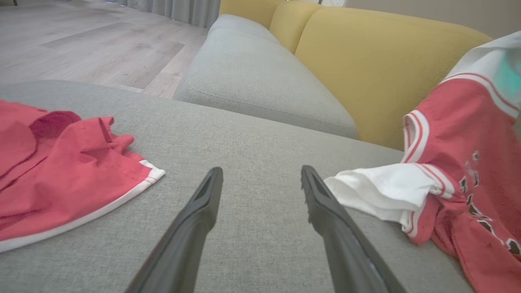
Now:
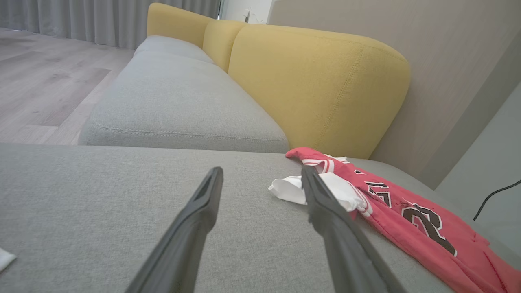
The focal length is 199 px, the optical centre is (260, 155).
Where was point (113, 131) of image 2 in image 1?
[205, 95]
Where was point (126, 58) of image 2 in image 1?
[198, 35]
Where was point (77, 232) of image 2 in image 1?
[205, 165]
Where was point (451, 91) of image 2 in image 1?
out of view
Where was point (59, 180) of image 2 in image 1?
[182, 124]
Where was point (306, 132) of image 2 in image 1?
[379, 124]
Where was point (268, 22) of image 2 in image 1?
[345, 6]
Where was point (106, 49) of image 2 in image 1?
[181, 24]
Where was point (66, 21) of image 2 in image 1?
out of view
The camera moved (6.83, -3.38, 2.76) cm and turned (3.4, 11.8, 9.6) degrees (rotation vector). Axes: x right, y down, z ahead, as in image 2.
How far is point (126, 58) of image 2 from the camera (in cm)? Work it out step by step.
Same point in image 1: (198, 35)
Lens distortion: small
Corrected for the turn = (198, 35) rotated by (-3.4, -11.8, -9.6) degrees = (132, 56)
Shift in x = 132 - 126 = 6 px, too small to triangulate
Depth ≈ 230.9 cm
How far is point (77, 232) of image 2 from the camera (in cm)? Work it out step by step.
Same point in image 1: (205, 165)
Lens distortion: too large to triangulate
Depth ≈ 17.7 cm
